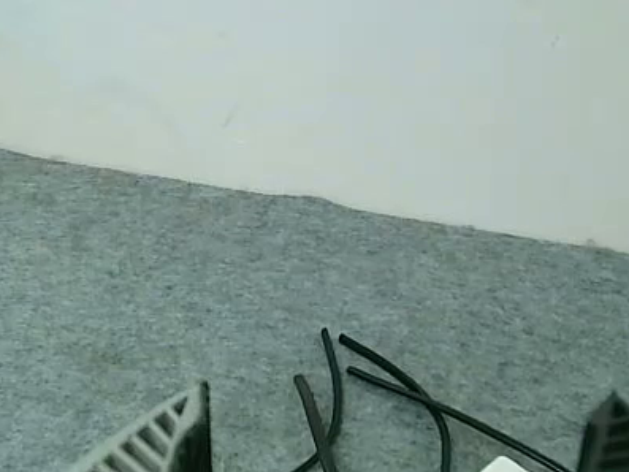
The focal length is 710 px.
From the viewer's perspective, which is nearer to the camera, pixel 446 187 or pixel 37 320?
pixel 37 320

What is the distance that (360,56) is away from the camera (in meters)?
0.420

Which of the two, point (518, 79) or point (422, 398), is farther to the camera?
point (518, 79)

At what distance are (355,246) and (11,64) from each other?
0.889 feet

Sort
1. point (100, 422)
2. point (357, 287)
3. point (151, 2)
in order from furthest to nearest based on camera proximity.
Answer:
1. point (151, 2)
2. point (357, 287)
3. point (100, 422)

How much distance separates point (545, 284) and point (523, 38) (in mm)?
135

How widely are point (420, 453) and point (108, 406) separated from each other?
0.126 meters

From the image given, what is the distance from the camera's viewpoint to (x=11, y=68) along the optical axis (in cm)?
47.8

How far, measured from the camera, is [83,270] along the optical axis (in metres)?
0.349

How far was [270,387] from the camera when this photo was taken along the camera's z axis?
29.6cm

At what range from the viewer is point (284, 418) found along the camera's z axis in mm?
284

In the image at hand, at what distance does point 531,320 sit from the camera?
1.122 feet

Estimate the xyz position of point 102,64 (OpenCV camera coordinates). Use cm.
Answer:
(-13.5, -10.9, 45.7)

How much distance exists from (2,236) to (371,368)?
203 mm

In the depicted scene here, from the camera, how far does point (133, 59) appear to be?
1.477ft

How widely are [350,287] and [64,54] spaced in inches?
9.92

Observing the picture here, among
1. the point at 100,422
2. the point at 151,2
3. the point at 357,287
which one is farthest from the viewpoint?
the point at 151,2

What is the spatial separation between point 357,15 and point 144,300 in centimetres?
20.0

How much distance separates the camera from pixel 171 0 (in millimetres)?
427

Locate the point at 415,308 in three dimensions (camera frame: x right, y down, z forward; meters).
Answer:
(0.049, 0.035, 0.344)

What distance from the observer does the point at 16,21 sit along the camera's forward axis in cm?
46.1

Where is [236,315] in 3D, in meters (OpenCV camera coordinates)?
(-0.036, 0.037, 0.329)
